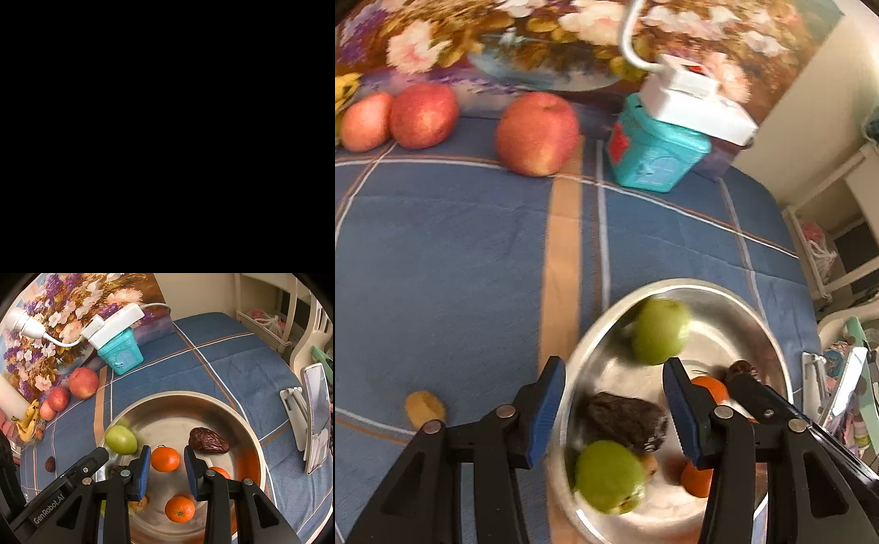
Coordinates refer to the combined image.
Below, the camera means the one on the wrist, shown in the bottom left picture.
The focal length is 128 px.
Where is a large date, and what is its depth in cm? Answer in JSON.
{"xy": [209, 441], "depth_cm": 13.7}
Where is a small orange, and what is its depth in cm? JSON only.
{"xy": [165, 459], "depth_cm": 11.4}
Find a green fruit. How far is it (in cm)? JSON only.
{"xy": [121, 440], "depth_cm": 14.5}
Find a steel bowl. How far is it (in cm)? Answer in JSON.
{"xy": [187, 394], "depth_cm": 16.3}
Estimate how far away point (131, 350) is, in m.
0.224
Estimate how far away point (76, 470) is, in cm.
8.1
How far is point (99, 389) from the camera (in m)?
0.261
